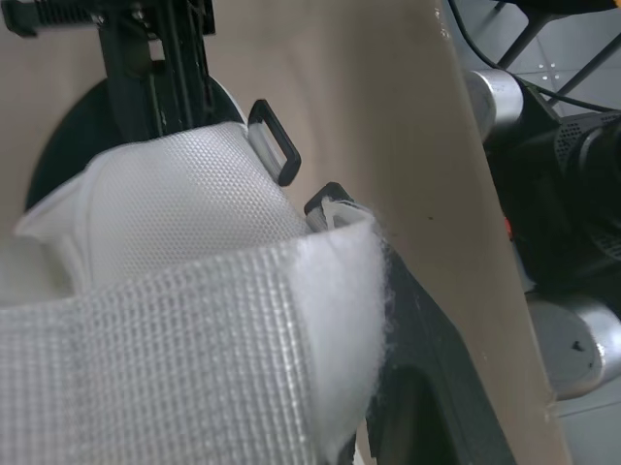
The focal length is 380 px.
I need the actual distance from the spot at (143, 430) to the spot at (159, 24), not the on-screen one. Report lengths in inches. 5.2 inches
quick check: the spot at (361, 63) or the spot at (274, 317) closer to cam? the spot at (274, 317)
Depth to the spot at (384, 100), please. Report lengths in inches. 8.6 inches
I'm wondering how far the spot at (384, 100) is from the spot at (361, 123). Report lengths in inches. 0.8 inches
Estimate how far from the lens the spot at (199, 77) is. Report lengths in inches. 5.3 inches
how far away is the spot at (199, 77) from the spot at (274, 317)
Report lengths in inches. 4.0 inches
